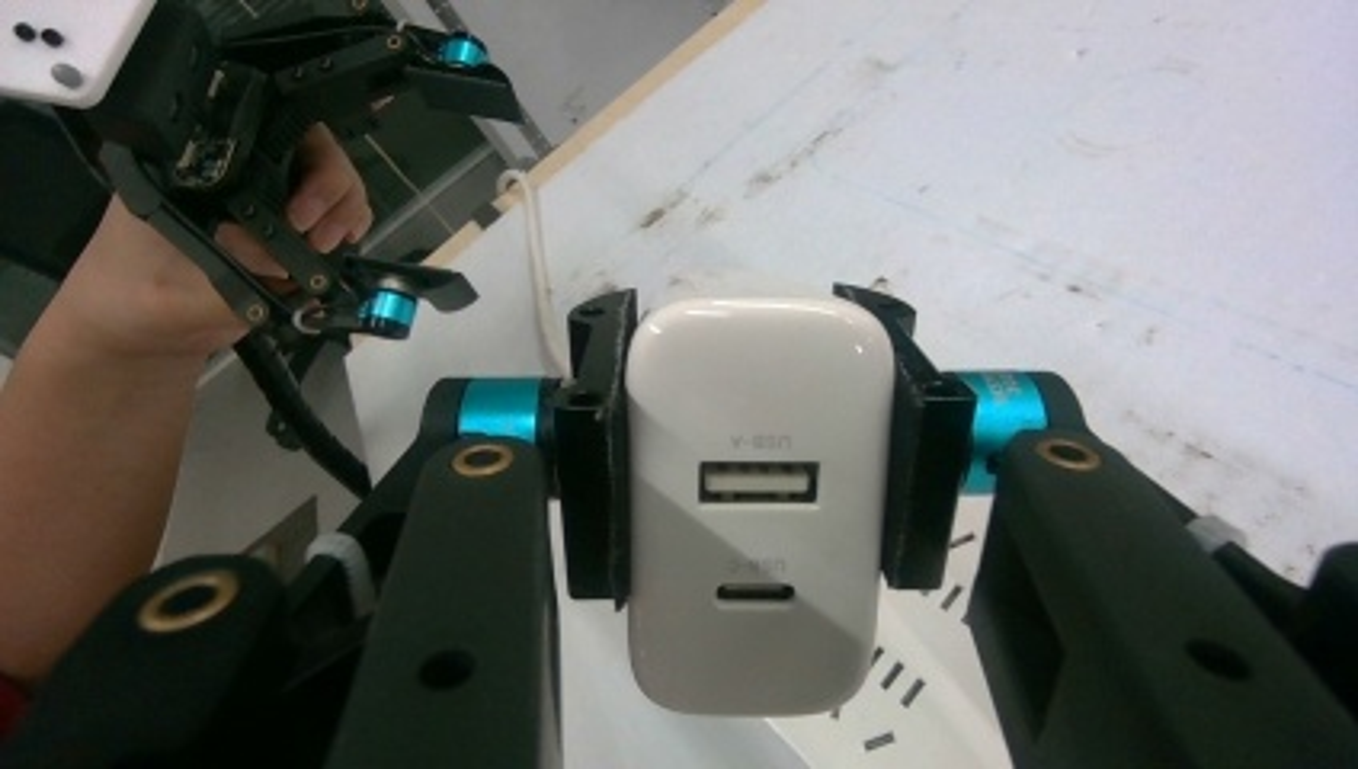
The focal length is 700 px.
How wide is the white USB charger, for grasping purposes?
3.1 centimeters
